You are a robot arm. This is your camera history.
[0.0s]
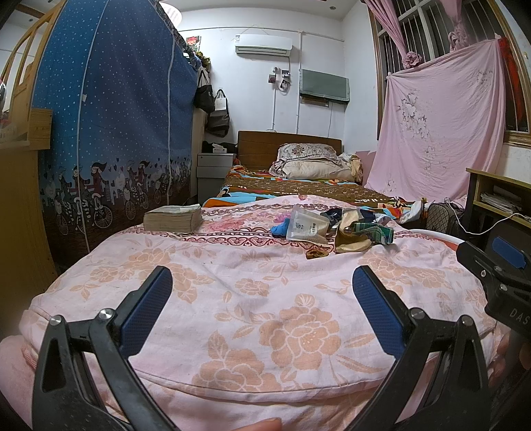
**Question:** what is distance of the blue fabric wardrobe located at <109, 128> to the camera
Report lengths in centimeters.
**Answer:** Around 63.0 centimetres

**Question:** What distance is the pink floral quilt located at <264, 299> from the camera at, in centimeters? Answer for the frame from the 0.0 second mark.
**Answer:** Around 18.7 centimetres

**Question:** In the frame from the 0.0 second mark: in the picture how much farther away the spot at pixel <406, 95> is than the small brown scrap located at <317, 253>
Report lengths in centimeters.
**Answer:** Around 108.6 centimetres

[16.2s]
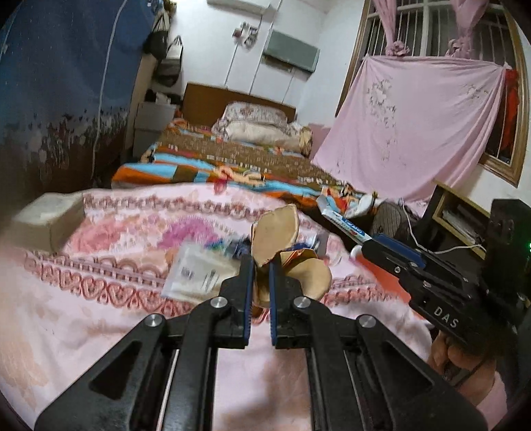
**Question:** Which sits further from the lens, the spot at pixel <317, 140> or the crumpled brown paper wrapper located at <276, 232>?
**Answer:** The spot at pixel <317, 140>

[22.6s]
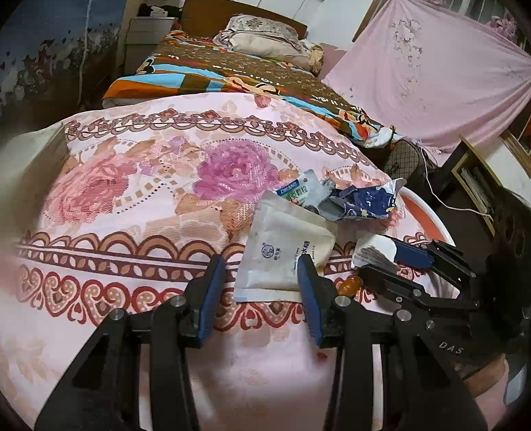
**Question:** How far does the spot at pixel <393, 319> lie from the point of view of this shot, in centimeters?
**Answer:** Around 6.5 centimetres

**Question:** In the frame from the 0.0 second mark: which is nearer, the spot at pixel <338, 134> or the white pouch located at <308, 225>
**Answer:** The white pouch located at <308, 225>

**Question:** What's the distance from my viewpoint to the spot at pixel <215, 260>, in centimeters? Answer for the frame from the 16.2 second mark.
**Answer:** Around 20.1 centimetres

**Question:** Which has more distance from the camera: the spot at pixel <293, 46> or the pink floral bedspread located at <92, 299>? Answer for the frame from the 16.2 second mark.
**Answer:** The spot at pixel <293, 46>

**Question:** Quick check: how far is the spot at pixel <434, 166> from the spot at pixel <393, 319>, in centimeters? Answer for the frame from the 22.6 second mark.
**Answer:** Around 106.0 centimetres

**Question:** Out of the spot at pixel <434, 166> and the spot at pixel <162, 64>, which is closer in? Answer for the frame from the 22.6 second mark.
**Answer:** The spot at pixel <162, 64>

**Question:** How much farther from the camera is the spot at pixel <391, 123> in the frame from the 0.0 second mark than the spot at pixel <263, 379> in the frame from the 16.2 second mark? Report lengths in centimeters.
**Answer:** 151.5 centimetres

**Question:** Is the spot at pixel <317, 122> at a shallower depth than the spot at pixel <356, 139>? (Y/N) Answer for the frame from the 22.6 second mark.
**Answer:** Y

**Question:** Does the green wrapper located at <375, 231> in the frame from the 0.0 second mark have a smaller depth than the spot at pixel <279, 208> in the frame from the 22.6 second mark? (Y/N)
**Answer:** N

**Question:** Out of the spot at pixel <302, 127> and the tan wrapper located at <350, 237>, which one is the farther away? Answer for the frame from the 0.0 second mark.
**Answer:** The spot at pixel <302, 127>

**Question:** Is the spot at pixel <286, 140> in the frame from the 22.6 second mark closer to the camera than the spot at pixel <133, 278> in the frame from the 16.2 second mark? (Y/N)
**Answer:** N

